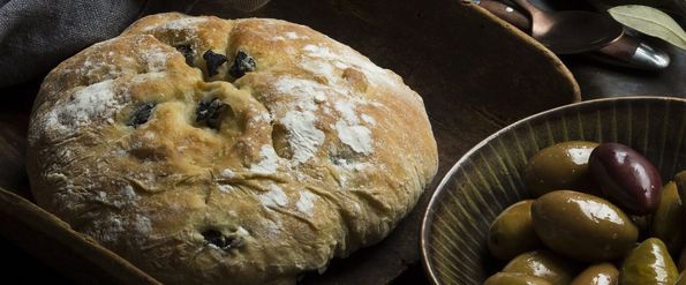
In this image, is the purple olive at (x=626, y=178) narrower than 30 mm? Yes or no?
yes
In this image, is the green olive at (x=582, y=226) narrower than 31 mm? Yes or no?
yes
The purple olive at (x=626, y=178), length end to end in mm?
25
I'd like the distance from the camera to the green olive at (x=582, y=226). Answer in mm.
433
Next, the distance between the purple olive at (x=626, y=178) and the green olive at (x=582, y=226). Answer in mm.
21
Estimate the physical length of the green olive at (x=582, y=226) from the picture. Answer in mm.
32
